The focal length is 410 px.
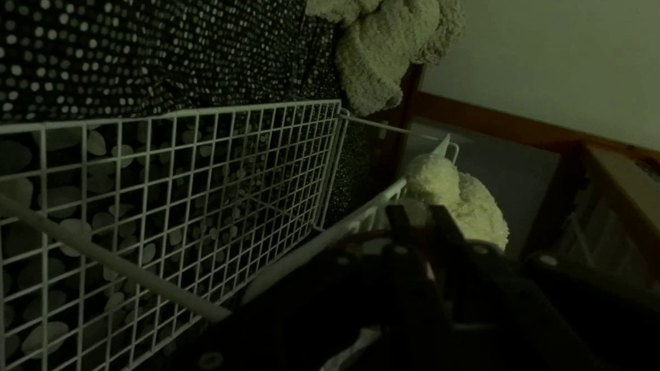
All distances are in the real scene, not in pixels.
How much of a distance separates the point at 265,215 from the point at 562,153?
3.299 feet

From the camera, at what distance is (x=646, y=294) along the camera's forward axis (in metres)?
0.10

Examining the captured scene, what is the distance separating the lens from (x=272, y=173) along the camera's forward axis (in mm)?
534

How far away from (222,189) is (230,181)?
1.6 centimetres

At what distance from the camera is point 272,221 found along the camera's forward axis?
0.58 metres

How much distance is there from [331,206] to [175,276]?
0.45 metres

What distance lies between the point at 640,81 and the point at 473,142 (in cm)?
45.6

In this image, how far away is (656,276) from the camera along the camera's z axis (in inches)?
19.60

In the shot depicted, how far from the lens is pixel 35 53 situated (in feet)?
0.67

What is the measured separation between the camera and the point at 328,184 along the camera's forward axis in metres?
0.73

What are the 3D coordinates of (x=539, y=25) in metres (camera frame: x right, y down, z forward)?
(0.586, -0.447, 1.136)

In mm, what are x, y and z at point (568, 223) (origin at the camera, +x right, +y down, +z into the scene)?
(668, 108, 1134)

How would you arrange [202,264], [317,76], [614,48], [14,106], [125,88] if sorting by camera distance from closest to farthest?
[14,106] < [125,88] < [202,264] < [317,76] < [614,48]

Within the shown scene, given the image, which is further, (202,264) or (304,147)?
(304,147)

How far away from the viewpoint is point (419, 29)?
84.6 cm

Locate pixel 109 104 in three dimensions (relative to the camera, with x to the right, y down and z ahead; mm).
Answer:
(-139, -51, 262)

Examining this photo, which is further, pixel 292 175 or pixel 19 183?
pixel 292 175

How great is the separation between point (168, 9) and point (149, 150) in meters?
0.11

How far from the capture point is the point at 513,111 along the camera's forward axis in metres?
1.21

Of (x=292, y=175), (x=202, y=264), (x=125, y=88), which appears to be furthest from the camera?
(x=292, y=175)

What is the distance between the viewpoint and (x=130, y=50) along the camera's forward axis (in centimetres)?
25.5

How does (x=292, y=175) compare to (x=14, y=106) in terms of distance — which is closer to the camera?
(x=14, y=106)

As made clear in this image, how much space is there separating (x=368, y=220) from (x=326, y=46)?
2.213ft
